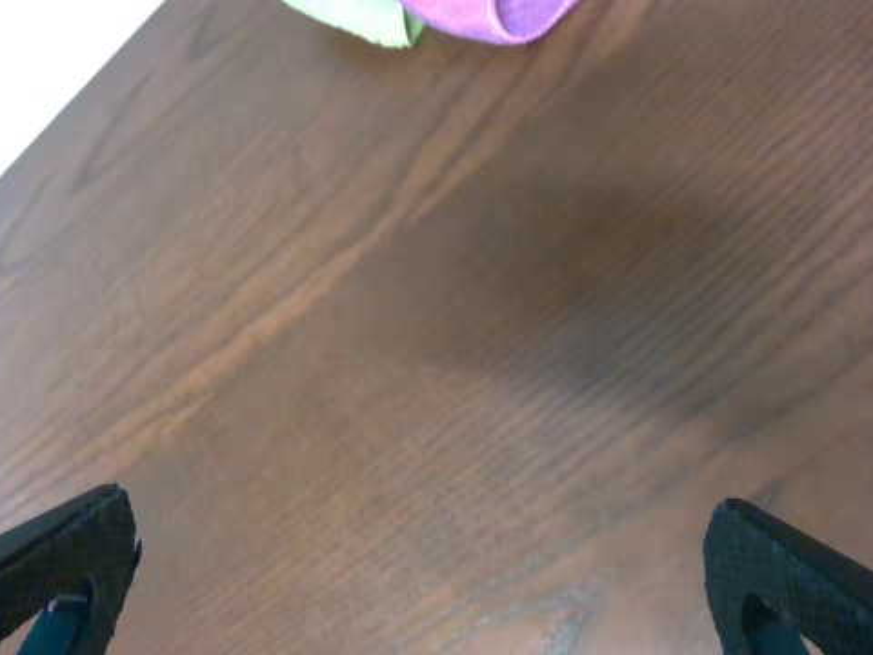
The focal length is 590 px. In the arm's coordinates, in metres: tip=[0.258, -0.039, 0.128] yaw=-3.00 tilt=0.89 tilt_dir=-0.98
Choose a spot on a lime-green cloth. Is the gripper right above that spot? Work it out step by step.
Lime-green cloth: at (388, 33)
Spot straight below the gripper: (601, 541)
Error right in the picture: about -0.083 m
Error up in the picture: about 0.257 m
Picture right, in the arm's axes = (cos(yaw), sin(yaw)) = (cos(-3.00), sin(-3.00)) = (-0.990, -0.141)
Picture up, in the arm's axes = (-sin(yaw), cos(yaw)) = (0.141, -0.990)
Move = error right * picture right + error up * picture up = -0.083 * (-0.990, -0.141) + 0.257 * (0.141, -0.990) = (0.118, -0.243) m
Goal = tip + move = (0.258, -0.039) + (0.118, -0.243) = (0.376, -0.282) m
Length of the move = sqrt(0.118^2 + (-0.243)^2) = 0.270 m
Lined up (within 0.02 m)? 0.270 >= 0.02, so no
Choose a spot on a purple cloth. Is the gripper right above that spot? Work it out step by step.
Purple cloth: at (508, 28)
Spot straight below the gripper: (601, 541)
Error right in the picture: about -0.016 m
Error up in the picture: about 0.232 m
Picture right, in the arm's axes = (cos(yaw), sin(yaw)) = (cos(-3.00), sin(-3.00)) = (-0.990, -0.141)
Picture up, in the arm's axes = (-sin(yaw), cos(yaw)) = (0.141, -0.990)
Move = error right * picture right + error up * picture up = -0.016 * (-0.990, -0.141) + 0.232 * (0.141, -0.990) = (0.049, -0.227) m
Goal = tip + move = (0.258, -0.039) + (0.049, -0.227) = (0.307, -0.266) m
Length of the move = sqrt(0.049^2 + (-0.227)^2) = 0.232 m
Lined up (within 0.02 m)? 0.232 >= 0.02, so no
